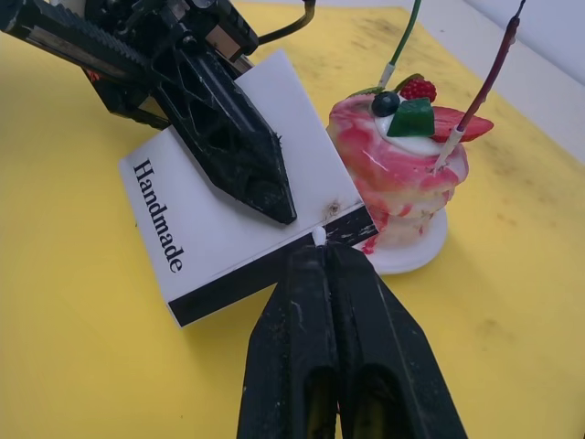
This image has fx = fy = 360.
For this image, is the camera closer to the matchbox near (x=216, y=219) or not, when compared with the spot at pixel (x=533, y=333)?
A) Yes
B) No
A) Yes

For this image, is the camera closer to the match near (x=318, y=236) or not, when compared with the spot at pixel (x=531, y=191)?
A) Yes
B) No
A) Yes

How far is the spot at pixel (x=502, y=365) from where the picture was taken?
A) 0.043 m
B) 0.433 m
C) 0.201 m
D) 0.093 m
C) 0.201 m

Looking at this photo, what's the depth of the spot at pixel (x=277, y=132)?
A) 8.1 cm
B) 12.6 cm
B) 12.6 cm

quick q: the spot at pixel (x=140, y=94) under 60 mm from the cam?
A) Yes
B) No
B) No

